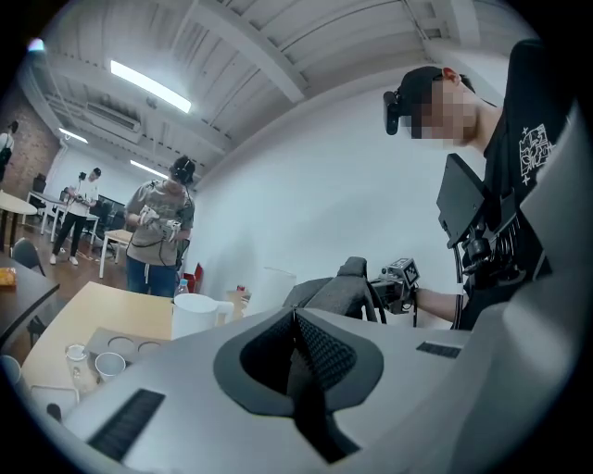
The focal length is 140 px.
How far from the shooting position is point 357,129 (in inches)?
31.53

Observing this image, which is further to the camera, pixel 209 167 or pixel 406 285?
pixel 209 167

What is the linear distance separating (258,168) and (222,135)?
1546 millimetres

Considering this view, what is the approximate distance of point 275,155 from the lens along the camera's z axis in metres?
1.331

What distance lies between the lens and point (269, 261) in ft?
3.052

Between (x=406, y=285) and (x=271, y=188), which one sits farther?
(x=271, y=188)

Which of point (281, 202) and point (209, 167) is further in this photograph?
point (209, 167)

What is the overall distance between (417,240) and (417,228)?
0.052 m

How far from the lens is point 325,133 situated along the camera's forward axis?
3.203 feet

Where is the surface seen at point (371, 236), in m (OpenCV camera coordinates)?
(0.345, 0.005, 0.584)

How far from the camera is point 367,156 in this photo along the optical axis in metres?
0.704

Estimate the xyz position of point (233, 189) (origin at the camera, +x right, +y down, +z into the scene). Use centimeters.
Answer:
(-79.6, -60.9, 171.0)

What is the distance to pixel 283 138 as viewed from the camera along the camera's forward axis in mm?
1372

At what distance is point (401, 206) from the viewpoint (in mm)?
530

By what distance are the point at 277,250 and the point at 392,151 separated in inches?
36.12

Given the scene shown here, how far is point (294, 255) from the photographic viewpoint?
817 mm

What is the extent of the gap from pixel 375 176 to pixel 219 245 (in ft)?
5.322

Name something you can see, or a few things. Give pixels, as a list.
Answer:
- bag (335, 288)
